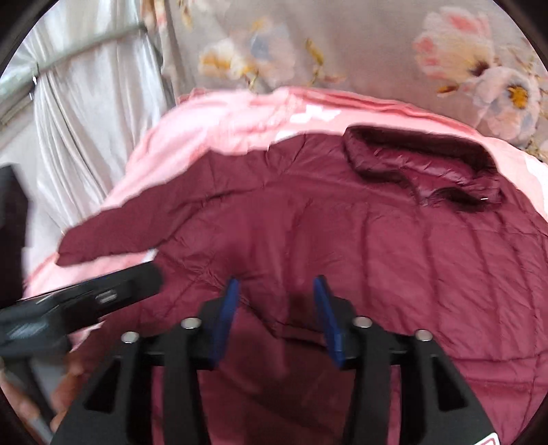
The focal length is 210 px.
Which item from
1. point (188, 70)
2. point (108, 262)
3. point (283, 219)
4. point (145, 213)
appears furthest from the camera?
point (188, 70)

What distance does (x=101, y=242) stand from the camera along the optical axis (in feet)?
0.861

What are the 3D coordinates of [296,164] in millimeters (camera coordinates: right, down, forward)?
(28, -87, 275)

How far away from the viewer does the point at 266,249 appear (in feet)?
0.609

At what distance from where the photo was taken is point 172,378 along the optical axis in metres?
0.047

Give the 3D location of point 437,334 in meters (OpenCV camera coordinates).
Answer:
(0.112, 0.073, 0.100)

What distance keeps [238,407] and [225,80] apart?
65.7cm

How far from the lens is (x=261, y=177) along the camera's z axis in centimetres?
27.0

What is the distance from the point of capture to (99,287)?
7.0 cm

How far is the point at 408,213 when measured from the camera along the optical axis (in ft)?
0.605

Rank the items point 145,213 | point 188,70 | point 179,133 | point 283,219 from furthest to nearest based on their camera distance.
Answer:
1. point 188,70
2. point 179,133
3. point 145,213
4. point 283,219

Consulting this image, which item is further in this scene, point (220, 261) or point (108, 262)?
point (108, 262)

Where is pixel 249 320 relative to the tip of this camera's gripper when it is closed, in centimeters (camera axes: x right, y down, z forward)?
(-2.0, 2.8, 1.0)

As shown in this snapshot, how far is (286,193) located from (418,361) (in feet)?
0.686

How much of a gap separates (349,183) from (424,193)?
91mm

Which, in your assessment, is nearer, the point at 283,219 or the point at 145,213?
the point at 283,219

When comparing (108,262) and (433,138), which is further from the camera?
(108,262)

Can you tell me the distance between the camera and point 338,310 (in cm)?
8.6

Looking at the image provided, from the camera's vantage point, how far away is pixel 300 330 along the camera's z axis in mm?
128

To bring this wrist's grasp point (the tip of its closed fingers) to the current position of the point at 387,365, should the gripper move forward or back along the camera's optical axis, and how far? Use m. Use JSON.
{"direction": "back", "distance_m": 0.079}

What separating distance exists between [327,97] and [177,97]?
433mm

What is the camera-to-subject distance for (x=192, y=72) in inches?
18.28

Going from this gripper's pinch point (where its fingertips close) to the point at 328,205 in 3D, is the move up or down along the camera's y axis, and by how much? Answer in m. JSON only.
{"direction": "up", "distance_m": 0.060}

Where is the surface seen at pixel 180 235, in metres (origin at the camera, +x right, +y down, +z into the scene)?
(-0.106, 0.007, 0.221)

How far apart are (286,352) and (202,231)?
0.153 meters

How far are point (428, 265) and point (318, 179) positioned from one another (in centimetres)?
15.6

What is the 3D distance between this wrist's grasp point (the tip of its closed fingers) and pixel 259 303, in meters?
0.029
